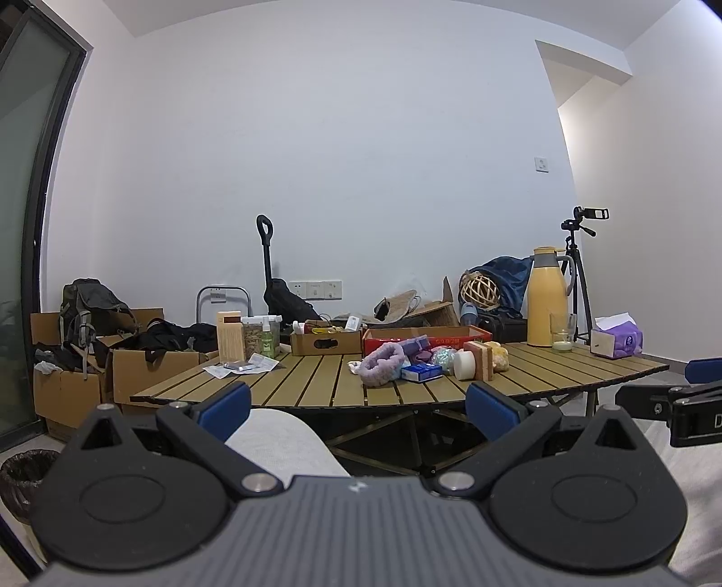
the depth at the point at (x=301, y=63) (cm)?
156.2
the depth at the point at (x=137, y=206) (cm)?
155.0
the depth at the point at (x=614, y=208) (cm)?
205.0
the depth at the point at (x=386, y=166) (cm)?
158.1
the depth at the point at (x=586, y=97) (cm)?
220.2
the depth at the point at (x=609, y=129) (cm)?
199.6
